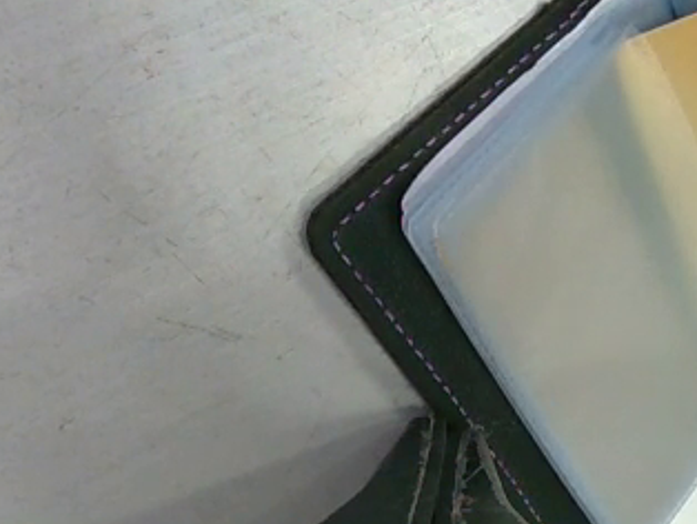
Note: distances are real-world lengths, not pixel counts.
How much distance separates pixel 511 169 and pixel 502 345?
2.9 cm

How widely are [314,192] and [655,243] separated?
0.213ft

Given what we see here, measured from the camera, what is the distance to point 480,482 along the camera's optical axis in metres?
0.110

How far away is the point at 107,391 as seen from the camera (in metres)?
0.123

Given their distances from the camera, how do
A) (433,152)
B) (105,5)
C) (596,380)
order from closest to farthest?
(105,5)
(433,152)
(596,380)

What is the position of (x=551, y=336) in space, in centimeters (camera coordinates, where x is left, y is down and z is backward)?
(-3.5, 1.3, -14.7)

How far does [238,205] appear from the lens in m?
0.125

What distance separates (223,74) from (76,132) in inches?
0.78

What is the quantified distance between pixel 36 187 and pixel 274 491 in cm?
5.8

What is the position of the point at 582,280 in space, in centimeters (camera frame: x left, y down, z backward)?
(-4.1, 0.3, -14.8)

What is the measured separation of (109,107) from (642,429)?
11.0cm

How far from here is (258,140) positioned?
12.4 cm

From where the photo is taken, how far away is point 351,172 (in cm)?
13.2

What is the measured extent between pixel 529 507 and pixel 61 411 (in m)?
0.084

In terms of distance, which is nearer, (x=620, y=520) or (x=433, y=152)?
(x=433, y=152)

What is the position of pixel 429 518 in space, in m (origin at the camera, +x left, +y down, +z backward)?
(-0.009, 0.030, -0.099)

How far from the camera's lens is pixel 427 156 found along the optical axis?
13.3 cm

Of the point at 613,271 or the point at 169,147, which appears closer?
the point at 169,147

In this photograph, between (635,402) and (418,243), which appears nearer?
(418,243)

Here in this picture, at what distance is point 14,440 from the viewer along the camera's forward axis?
119 millimetres

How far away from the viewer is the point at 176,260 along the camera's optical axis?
123 millimetres

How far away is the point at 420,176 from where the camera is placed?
13.2 cm

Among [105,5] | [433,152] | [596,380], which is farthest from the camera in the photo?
[596,380]
